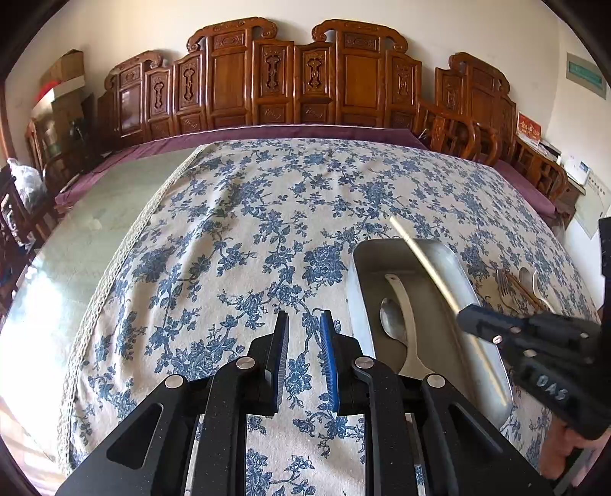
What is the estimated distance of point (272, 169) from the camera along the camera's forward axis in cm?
45.3

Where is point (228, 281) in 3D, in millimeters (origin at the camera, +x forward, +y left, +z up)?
(263, 88, -26)

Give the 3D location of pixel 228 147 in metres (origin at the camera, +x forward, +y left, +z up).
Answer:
(0.551, 0.203, 0.298)

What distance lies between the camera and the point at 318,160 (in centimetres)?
48.7

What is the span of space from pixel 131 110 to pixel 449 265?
1.77m

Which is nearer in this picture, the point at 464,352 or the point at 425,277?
the point at 464,352

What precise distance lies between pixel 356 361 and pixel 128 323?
0.26m

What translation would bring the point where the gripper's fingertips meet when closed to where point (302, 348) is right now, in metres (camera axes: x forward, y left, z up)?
(0.080, 0.002, -0.049)

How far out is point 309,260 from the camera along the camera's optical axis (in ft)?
0.94

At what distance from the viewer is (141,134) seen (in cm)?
106.8

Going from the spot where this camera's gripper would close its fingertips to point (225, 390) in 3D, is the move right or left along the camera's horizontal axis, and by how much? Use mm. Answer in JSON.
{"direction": "left", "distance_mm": 24}

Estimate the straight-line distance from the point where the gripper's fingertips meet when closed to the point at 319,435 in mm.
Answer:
114

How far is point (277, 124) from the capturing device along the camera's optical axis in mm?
1057

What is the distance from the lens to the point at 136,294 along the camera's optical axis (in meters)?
0.24

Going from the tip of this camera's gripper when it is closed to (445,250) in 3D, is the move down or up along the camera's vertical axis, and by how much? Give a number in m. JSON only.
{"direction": "up", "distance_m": 0.045}

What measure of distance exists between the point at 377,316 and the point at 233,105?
4.228ft

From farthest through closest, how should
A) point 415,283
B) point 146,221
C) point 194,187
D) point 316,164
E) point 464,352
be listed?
point 316,164 → point 194,187 → point 146,221 → point 415,283 → point 464,352

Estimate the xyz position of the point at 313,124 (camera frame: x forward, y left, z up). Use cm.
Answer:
(106.1, -4.4, 69.5)

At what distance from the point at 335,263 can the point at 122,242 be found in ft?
1.14

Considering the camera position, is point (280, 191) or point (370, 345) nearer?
point (370, 345)

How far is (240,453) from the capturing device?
4.1cm

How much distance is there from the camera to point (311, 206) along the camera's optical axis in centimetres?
35.8

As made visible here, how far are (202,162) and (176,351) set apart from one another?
456 mm

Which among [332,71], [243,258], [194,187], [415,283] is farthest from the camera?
[332,71]

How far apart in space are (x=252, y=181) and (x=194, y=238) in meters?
0.18

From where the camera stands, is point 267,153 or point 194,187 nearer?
point 194,187

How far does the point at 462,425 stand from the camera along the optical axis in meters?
0.04
